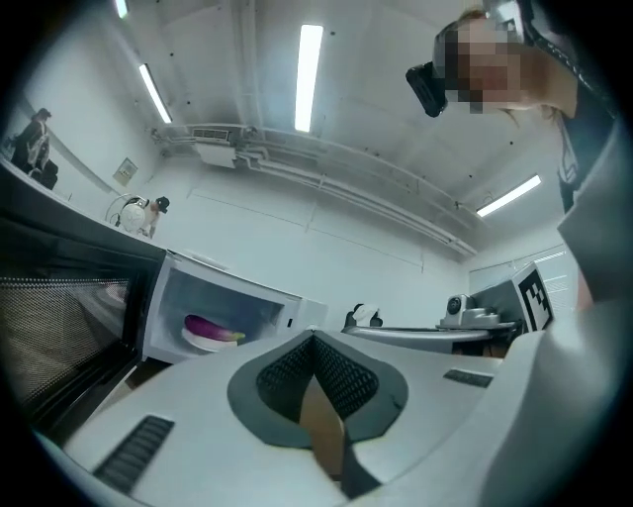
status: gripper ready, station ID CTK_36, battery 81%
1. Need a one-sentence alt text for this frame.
Fisheye view from a gripper camera showing a purple eggplant inside an open microwave, with people around a white room.
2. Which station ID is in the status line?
The station ID is CTK_36.
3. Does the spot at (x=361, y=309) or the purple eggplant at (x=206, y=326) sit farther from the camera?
The spot at (x=361, y=309)
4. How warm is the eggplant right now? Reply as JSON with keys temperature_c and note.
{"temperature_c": null, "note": "can't tell temperature from a photo"}
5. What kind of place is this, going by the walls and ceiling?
It's an indoor room with white walls, exposed pipes and long strip lights on the ceiling.
